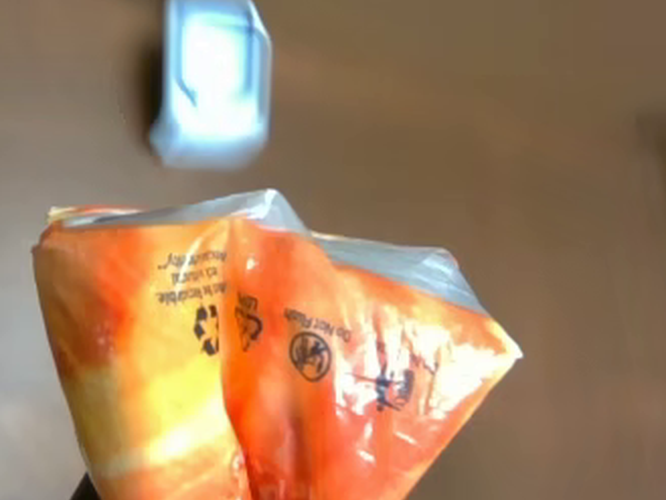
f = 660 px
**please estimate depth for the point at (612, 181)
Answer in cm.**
Roughly 99.2 cm

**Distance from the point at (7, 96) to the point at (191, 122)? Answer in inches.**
Roughly 6.0 in

